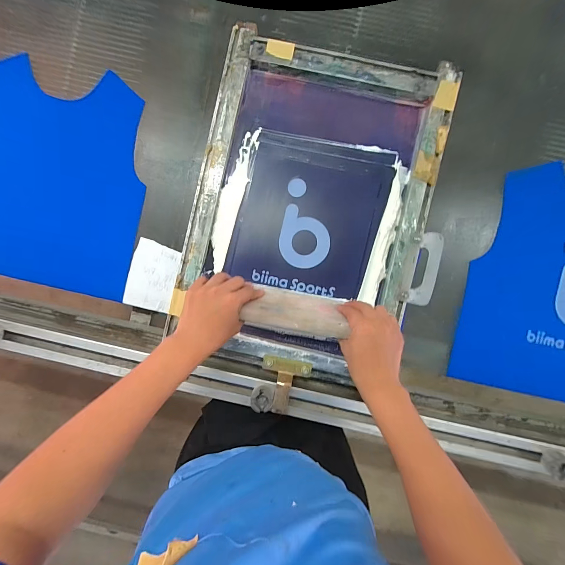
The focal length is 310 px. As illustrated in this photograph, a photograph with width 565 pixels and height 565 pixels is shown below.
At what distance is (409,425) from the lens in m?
0.374

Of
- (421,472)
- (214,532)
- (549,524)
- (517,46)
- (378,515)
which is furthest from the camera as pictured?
(549,524)

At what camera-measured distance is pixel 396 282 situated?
52.4 centimetres

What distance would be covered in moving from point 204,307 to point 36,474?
0.228 m

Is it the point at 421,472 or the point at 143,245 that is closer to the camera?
the point at 421,472

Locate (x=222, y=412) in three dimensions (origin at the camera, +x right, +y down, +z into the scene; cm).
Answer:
(-10.9, 23.7, 55.8)

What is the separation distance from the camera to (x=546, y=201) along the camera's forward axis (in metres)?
0.540

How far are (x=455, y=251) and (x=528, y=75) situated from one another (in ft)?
1.094

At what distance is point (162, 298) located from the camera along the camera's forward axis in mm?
561

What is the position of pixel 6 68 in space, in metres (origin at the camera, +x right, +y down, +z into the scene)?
(-0.509, -0.395, 0.565)

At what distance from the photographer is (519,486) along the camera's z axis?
1275mm

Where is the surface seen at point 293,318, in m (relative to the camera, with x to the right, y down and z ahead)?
(0.016, 0.053, 0.448)

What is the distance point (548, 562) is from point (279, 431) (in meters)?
1.643

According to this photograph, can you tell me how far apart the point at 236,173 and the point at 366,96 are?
0.884 ft

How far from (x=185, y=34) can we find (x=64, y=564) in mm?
1761

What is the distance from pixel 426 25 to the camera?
542mm

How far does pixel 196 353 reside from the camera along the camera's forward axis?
0.399m

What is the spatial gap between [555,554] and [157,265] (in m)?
1.952

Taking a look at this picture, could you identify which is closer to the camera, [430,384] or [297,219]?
[297,219]

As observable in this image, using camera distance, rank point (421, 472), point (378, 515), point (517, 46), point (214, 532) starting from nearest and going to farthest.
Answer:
point (214, 532)
point (421, 472)
point (517, 46)
point (378, 515)

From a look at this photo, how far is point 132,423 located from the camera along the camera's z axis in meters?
0.329

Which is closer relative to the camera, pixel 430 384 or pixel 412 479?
pixel 412 479

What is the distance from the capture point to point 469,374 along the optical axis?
1.819 ft
